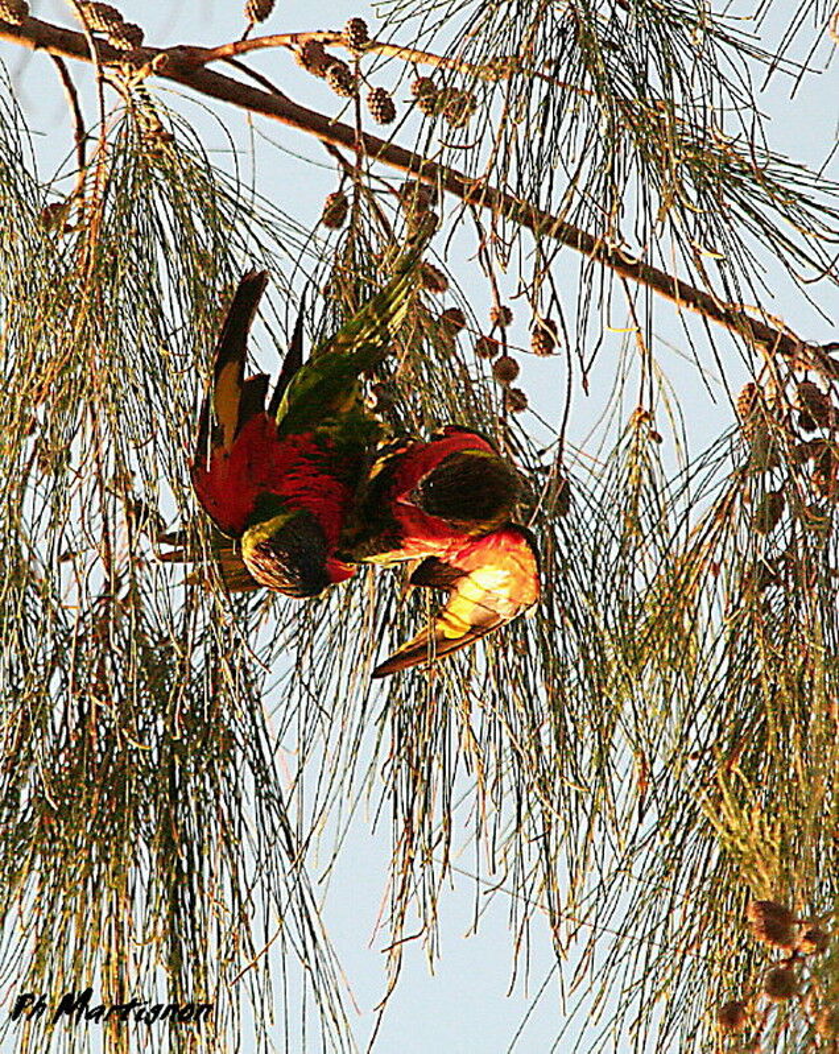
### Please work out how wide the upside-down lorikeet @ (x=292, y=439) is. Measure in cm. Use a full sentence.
The span of the upside-down lorikeet @ (x=292, y=439) from edge to edge is 10.6 cm.

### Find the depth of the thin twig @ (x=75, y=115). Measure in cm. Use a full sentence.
The thin twig @ (x=75, y=115) appears at a camera distance of 202.0 cm.

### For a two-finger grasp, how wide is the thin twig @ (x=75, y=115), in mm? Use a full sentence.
The real-world width of the thin twig @ (x=75, y=115) is close to 6 mm.

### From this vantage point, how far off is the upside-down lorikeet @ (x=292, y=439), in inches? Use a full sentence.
The estimated depth of the upside-down lorikeet @ (x=292, y=439) from the camera is 65.4 in.

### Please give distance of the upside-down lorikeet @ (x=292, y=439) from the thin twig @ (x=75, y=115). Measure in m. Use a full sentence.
The segment joining the upside-down lorikeet @ (x=292, y=439) and the thin twig @ (x=75, y=115) has a length of 0.483 m.

